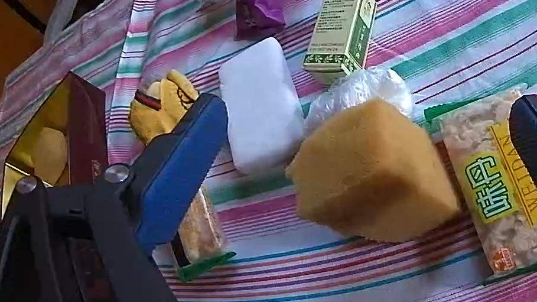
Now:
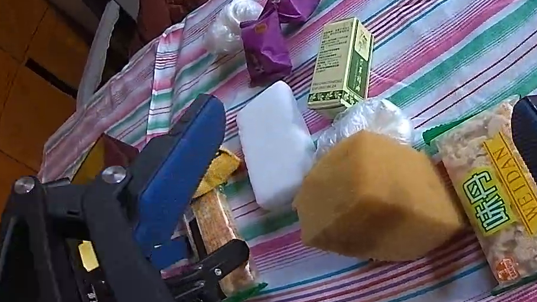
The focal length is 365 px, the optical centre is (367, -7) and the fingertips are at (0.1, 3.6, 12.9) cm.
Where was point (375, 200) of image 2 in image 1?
[389, 174]
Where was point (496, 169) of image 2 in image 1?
[502, 156]
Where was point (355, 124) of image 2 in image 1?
[358, 92]
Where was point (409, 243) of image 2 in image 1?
[404, 223]
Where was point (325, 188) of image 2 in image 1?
[327, 157]
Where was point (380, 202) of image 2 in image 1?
[393, 177]
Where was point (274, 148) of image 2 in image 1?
[260, 109]
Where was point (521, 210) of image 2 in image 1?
[524, 199]
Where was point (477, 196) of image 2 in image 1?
[479, 181]
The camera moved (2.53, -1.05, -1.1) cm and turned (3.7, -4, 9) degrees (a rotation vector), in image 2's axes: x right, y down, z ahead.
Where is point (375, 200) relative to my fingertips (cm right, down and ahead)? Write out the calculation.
Same point in image 1: (389, 174)
Lens distortion: large, but it has little effect on this depth
Without the rotation = (389, 174) rotated by (-3.7, 4, -9) degrees = (447, 198)
Parallax in x = 447 − 375 = 72 px
Pixels from centre = 447 − 367 = 80 px
Depth = (focal length × move right − pixels from centre × move ahead) ÷ parallax = (365 × 2.53 − 80 × (-1.1)) ÷ 72 = (923.45 − (-88)) ÷ 72 = 1011.45 ÷ 72 = 14.0 cm
Right of the camera ≈ 0.4 cm
Down from the camera ≈ 9.0 cm
From the fingertips = (right, down, depth) − fingertips = (0.4, 9.0, 14.0) − (0.1, 3.6, 12.9) = (0.3, 5.4, 1.1) cm
Between the fingers? no
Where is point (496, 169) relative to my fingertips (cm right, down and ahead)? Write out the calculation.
Same point in image 1: (502, 156)
Lens distortion: large, but it has little effect on this depth
Without the rotation = (502, 156) rotated by (-3.7, 4, -9) degrees = (564, 164)
Parallax in x = 564 − 496 = 68 px
Pixels from centre = 564 − 367 = 197 px
Depth = (focal length × move right − pixels from centre × move ahead) ÷ parallax = (365 × 2.53 − 197 × (-1.1)) ÷ 68 = (923.45 − (-216.7)) ÷ 68 = 1140.15 ÷ 68 = 16.8 cm
Right of the camera ≈ 6.9 cm
Down from the camera ≈ 9.4 cm
From the fingertips = (right, down, depth) − fingertips = (6.9, 9.4, 16.8) − (0.1, 3.6, 12.9) = (6.8, 5.8, 3.9) cm
Between the fingers? no
